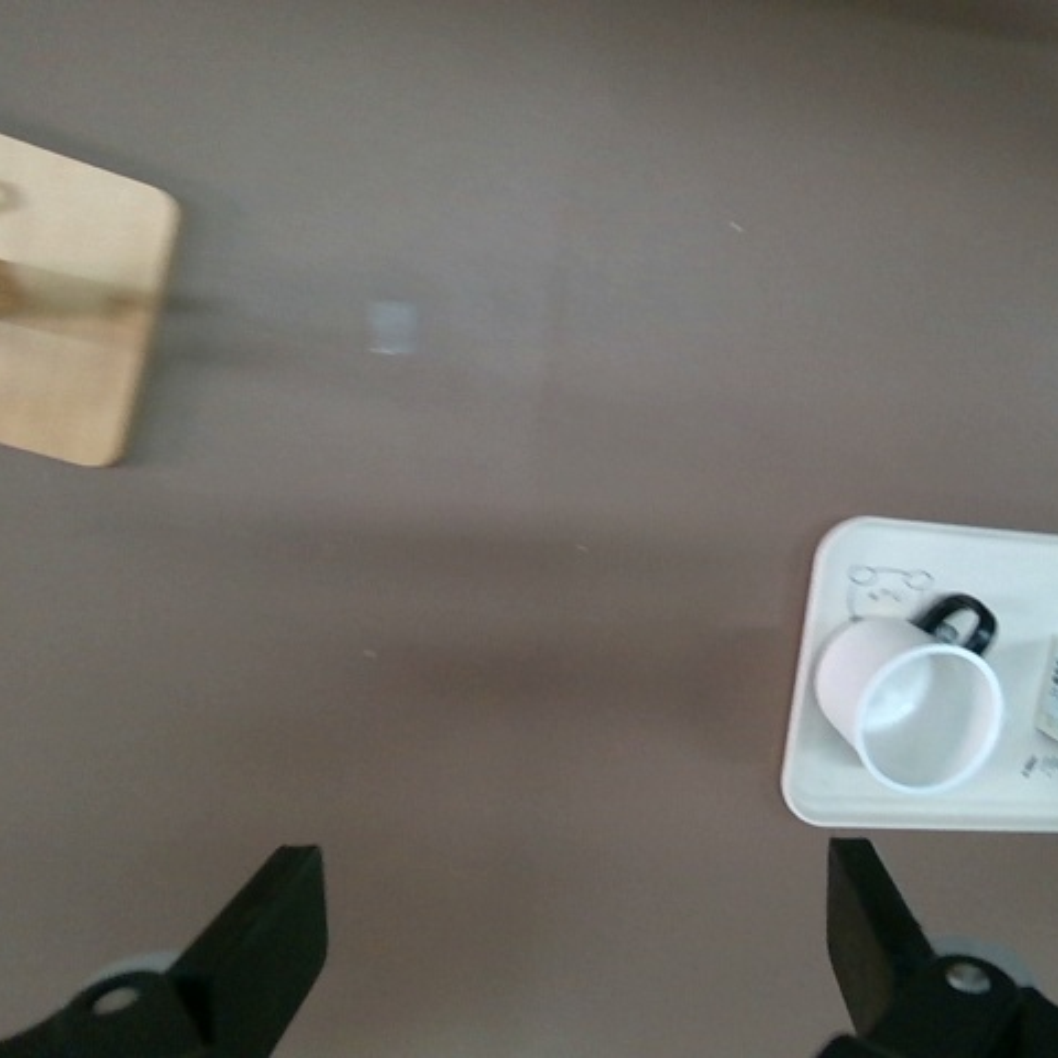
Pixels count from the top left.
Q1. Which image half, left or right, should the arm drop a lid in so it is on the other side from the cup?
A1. left

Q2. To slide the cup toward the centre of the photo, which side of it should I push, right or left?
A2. right

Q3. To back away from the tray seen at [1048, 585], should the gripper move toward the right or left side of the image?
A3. left

